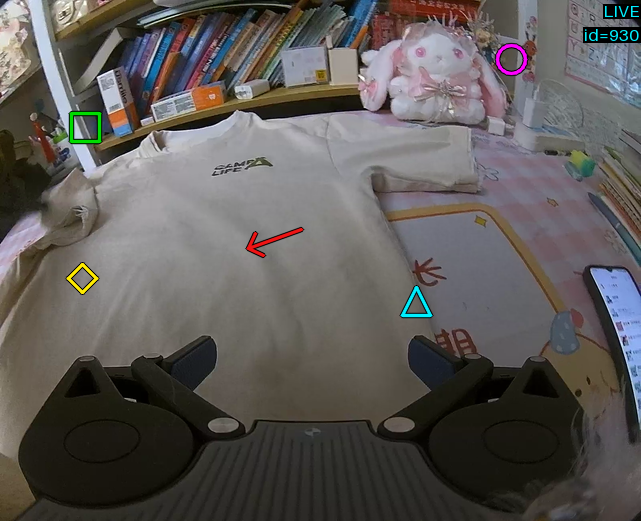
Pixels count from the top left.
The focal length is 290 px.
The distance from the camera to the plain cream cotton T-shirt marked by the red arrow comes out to 24.3 cm.
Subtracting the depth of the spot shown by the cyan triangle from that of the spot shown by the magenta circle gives 21.6 cm.
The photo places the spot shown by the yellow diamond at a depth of 24.6 cm.
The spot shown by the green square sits 48.2 cm from the camera.
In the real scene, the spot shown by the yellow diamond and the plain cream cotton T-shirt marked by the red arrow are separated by 19.0 cm, point to point.
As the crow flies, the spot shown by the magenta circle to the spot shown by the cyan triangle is 61.2 cm.
